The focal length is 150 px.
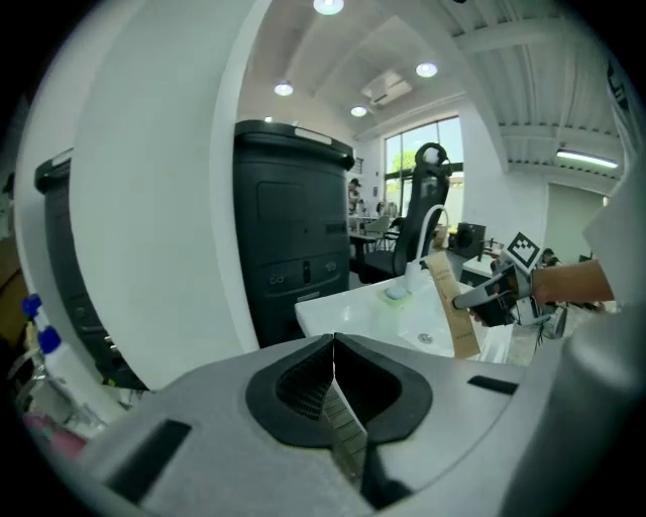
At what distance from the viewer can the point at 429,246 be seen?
0.75m

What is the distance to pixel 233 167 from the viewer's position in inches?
13.91

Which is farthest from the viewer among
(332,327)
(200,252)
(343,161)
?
(343,161)

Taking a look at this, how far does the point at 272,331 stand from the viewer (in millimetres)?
529

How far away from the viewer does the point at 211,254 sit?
16.8cm

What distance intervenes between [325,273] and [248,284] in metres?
0.29

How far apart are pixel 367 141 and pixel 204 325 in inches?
307.14

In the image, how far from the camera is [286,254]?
499mm

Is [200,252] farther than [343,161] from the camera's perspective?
No

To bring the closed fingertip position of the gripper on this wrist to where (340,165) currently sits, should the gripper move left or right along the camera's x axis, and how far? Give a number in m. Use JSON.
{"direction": "right", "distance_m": 0.043}

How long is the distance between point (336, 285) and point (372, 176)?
673.0 centimetres

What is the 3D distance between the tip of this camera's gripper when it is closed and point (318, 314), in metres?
0.33

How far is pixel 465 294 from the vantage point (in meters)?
0.22

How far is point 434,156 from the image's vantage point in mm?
600

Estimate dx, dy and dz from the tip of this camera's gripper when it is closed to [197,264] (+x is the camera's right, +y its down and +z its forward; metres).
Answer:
(-0.168, -0.047, 0.044)

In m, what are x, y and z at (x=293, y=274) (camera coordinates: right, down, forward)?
(-0.122, 0.054, 0.530)

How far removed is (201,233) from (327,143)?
1.497ft

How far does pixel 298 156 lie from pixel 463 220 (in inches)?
197.50

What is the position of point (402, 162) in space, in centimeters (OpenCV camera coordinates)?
(284.2, -371.6, 492.7)

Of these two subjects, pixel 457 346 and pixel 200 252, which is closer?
pixel 200 252

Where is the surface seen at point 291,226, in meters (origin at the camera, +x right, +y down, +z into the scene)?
(-0.120, -0.106, 0.484)

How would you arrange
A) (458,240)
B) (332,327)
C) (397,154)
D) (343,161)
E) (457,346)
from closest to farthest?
1. (457,346)
2. (332,327)
3. (343,161)
4. (458,240)
5. (397,154)

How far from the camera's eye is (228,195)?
0.26 metres

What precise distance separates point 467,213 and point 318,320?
5.09 meters

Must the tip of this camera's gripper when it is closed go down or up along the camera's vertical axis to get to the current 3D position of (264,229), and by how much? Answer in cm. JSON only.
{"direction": "up", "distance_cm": 14.3}

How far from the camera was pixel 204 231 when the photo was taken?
0.504 ft
